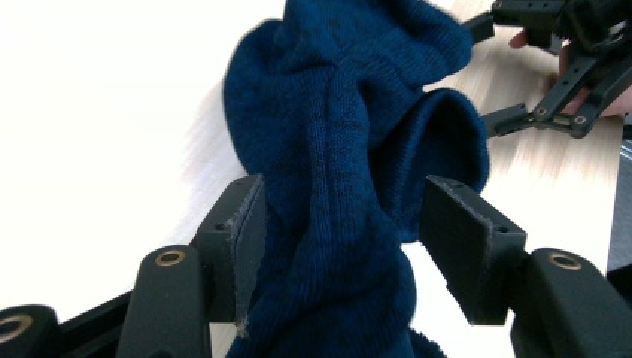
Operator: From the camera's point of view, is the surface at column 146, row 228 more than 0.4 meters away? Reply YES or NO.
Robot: NO
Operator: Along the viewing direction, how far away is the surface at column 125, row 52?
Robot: The depth is 0.247 meters.
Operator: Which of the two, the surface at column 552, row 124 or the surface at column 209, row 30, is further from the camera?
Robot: The surface at column 209, row 30, it's more distant.
